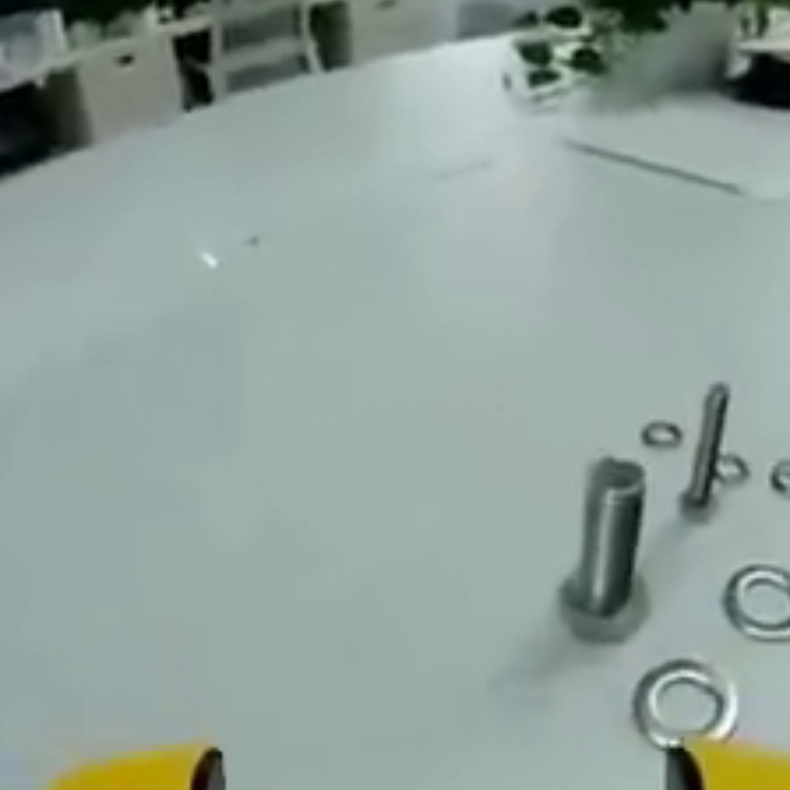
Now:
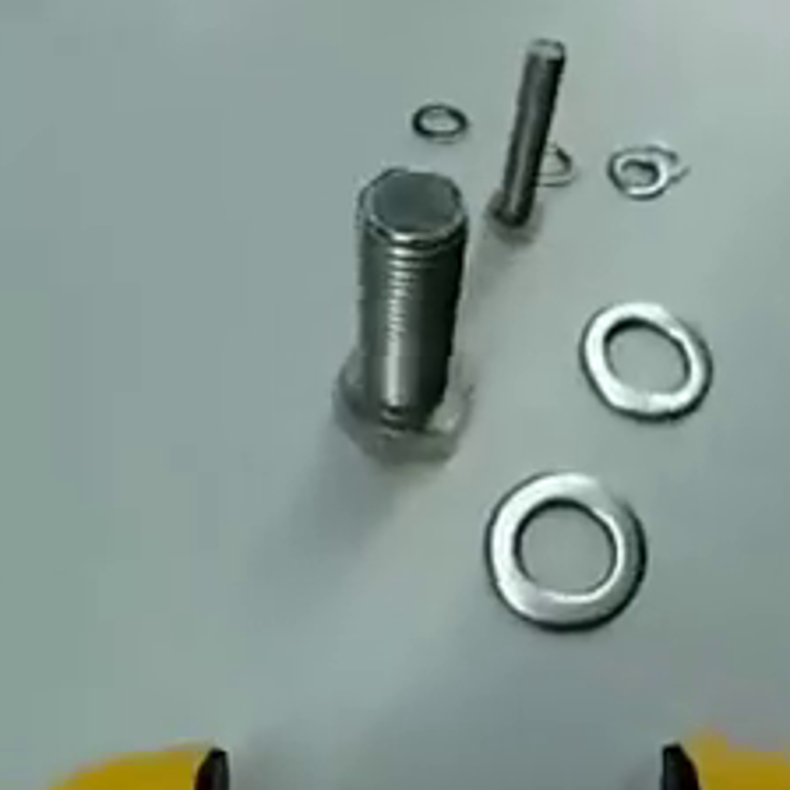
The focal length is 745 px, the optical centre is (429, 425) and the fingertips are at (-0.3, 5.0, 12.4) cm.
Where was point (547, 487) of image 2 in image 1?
[683, 668]
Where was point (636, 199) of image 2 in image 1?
[788, 497]
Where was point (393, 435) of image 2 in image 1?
[591, 621]
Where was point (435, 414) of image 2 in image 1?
[619, 613]
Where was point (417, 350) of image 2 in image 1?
[612, 562]
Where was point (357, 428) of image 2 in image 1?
[570, 616]
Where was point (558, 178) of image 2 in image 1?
[734, 477]
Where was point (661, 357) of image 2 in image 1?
[782, 602]
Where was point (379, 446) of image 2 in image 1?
[581, 628]
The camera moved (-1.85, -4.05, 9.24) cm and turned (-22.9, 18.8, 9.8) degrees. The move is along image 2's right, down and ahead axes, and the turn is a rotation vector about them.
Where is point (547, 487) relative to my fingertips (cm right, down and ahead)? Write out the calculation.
Match in image 1: (683, 668)
Lens distortion: too large to triangulate
Depth ≈ 16.8 cm
Right of the camera = (x - centre x) * depth / focal length = (547 - 429) * 16.8 / 745 = 2.7 cm
Down from the camera = (y - centre y) * depth / focal length = (487 - 425) * 16.8 / 745 = 1.4 cm
From the fingertips = (right, down, depth) - fingertips = (2.7, 1.4, 16.8) - (-0.3, 5.0, 12.4) = (3.0, -3.6, 4.4) cm
Between the fingers? no
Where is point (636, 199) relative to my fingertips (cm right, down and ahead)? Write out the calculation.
Match in image 1: (788, 497)
Lens distortion: too large to triangulate
Depth ≈ 21.8 cm
Right of the camera ≈ 6.4 cm
Down from the camera ≈ -7.0 cm
From the fingertips = (right, down, depth) - fingertips = (6.4, -7.0, 21.8) - (-0.3, 5.0, 12.4) = (6.7, -12.0, 9.4) cm
Between the fingers? no
